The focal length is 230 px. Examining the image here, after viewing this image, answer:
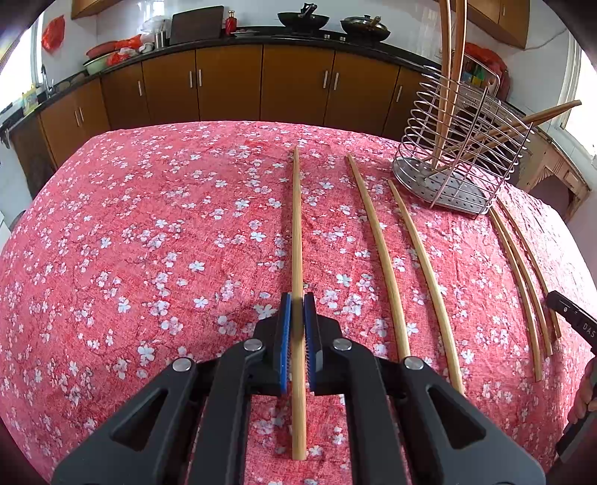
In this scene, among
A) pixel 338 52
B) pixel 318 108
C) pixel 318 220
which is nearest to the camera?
pixel 318 220

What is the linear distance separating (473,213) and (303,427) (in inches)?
10.30

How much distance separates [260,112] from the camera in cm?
116.7

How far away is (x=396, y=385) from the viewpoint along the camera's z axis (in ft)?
0.20

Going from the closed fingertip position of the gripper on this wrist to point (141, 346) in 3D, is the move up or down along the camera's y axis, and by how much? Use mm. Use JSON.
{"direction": "down", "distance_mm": 24}

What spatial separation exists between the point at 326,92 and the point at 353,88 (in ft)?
0.52

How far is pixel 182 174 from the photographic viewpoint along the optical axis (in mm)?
199

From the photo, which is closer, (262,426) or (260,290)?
(262,426)

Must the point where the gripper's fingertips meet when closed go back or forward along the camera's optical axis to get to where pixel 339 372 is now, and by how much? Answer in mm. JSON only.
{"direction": "back", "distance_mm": 63}

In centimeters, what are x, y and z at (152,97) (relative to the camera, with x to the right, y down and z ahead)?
(-89.1, -89.0, 99.4)

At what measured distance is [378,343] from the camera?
0.12 metres

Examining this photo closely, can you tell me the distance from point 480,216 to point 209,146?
1.103 feet

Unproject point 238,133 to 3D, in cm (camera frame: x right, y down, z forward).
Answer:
(-7.4, -13.6, 26.0)

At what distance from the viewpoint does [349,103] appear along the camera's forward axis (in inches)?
44.11

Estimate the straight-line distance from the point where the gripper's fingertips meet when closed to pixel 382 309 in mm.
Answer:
53

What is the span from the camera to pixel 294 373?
103 mm

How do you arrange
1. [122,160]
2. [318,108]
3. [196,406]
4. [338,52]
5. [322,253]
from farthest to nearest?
[318,108]
[338,52]
[122,160]
[322,253]
[196,406]

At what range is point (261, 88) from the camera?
1048 millimetres

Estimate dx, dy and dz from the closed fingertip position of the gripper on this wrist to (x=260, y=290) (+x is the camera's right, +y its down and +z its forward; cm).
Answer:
(-2.2, -0.6, 0.3)

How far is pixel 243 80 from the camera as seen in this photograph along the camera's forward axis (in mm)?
1002

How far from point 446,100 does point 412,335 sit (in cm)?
18.7

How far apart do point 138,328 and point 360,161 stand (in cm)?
25.8

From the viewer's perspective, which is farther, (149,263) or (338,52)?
(338,52)

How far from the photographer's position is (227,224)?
0.536 feet

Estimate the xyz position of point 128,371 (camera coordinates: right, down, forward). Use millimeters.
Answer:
(-95, 72, 87)

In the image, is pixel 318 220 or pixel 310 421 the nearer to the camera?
pixel 310 421

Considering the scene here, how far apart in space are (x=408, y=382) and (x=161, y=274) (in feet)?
0.48
